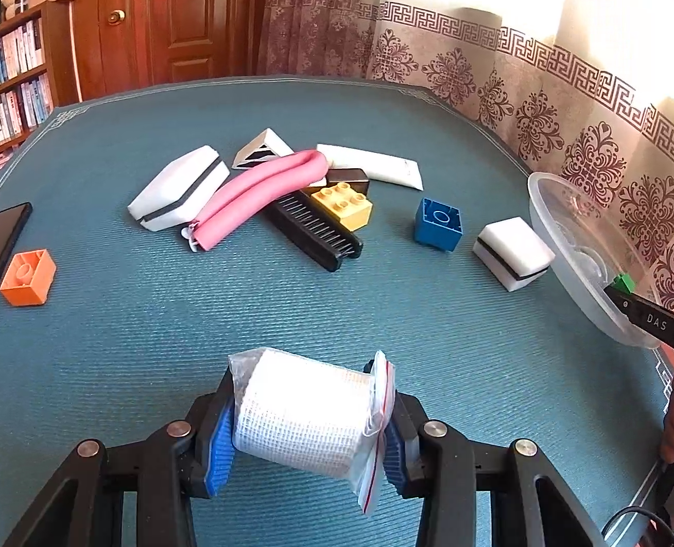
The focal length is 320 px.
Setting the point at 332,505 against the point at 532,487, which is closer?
the point at 532,487

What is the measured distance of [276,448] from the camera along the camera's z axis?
0.273 feet

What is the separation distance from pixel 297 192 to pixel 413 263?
0.095 m

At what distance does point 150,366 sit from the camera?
0.133 meters

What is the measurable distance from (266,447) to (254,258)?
129 millimetres

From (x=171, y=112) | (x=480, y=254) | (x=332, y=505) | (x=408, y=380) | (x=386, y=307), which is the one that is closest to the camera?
(x=332, y=505)

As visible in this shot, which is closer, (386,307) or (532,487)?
(532,487)

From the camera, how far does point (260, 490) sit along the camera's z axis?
0.108m

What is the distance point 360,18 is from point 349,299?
829 mm

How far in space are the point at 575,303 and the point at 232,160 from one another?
0.337 metres

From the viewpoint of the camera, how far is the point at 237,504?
101mm

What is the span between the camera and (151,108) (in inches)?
13.74

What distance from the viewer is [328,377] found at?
0.310 feet

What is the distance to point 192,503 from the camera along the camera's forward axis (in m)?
0.097

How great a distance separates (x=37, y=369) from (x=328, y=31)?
90.2 centimetres

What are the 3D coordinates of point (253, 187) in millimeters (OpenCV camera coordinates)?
(-54, -57, 197)

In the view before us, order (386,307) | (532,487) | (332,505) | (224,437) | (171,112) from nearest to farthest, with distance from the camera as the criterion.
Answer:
1. (532,487)
2. (224,437)
3. (332,505)
4. (386,307)
5. (171,112)

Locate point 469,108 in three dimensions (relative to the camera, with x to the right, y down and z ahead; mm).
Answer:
(274, -332, 538)

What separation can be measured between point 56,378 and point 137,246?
0.104 meters

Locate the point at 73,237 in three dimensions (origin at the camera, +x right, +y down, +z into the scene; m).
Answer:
(-0.197, -0.030, 0.177)

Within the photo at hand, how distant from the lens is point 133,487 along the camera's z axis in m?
0.054

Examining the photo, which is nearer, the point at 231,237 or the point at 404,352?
the point at 404,352

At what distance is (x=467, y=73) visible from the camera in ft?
1.698
